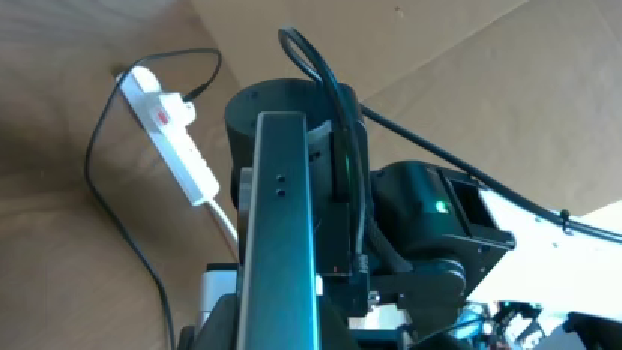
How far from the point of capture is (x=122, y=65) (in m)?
0.676

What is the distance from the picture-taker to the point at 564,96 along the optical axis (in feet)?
2.937

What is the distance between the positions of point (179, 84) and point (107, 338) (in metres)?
0.470

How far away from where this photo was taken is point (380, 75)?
0.959m

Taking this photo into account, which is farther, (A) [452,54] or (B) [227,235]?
(A) [452,54]

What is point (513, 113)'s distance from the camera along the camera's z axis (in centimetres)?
92.1

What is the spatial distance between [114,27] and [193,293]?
413 mm

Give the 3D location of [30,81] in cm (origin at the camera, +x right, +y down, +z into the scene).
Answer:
(-29.7, -9.9, 49.8)

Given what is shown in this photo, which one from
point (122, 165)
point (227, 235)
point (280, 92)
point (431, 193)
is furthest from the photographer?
point (227, 235)

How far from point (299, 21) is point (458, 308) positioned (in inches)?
31.56

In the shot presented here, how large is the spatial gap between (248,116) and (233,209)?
0.530 metres

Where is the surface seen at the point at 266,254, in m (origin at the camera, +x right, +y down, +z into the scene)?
(-0.008, 0.013, 0.082)

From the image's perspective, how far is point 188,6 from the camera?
101.0 cm

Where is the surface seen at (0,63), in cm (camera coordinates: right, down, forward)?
(-31.4, -11.2, 47.1)

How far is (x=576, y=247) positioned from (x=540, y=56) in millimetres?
680

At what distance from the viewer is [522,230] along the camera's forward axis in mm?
302

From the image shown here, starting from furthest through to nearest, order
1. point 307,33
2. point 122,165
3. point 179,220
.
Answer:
point 307,33 > point 179,220 > point 122,165

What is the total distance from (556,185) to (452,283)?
770 mm

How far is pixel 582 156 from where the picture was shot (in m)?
0.912

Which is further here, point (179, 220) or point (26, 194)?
point (179, 220)

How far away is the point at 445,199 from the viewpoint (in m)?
0.293

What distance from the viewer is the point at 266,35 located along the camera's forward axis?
3.266ft

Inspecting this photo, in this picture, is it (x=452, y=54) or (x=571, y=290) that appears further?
(x=452, y=54)
